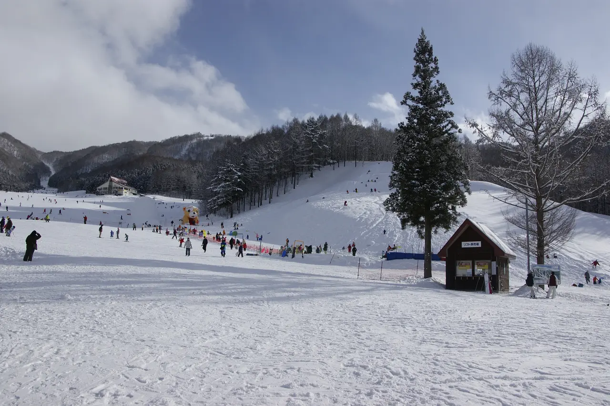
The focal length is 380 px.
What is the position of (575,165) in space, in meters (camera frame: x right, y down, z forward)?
(12.03, -1.65, 16.73)

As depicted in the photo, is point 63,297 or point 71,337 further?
point 63,297

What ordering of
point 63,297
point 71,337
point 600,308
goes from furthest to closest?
1. point 600,308
2. point 63,297
3. point 71,337

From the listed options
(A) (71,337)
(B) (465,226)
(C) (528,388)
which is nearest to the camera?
(C) (528,388)

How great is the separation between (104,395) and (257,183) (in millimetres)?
76093

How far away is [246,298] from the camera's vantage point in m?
11.8

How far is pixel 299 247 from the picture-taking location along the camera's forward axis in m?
37.0

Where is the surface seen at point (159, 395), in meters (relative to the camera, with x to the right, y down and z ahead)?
(-1.68, 2.22, 4.34)

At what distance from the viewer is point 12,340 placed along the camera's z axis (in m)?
6.30

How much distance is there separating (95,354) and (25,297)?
19.7ft

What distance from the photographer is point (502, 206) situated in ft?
178

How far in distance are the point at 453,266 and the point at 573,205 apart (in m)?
65.7

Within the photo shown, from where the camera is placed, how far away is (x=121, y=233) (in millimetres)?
42156

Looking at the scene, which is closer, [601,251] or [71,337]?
[71,337]

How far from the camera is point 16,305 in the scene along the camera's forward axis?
9.12 meters

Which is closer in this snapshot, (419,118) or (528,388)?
(528,388)

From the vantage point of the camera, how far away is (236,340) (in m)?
6.85

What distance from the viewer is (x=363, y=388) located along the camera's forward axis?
461 cm

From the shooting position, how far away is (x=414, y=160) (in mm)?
23766

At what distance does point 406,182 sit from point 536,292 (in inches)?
379

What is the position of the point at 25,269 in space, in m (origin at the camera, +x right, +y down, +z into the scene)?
(-11.41, 2.73, 15.38)

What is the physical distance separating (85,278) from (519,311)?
47.8 ft

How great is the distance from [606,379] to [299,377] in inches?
151
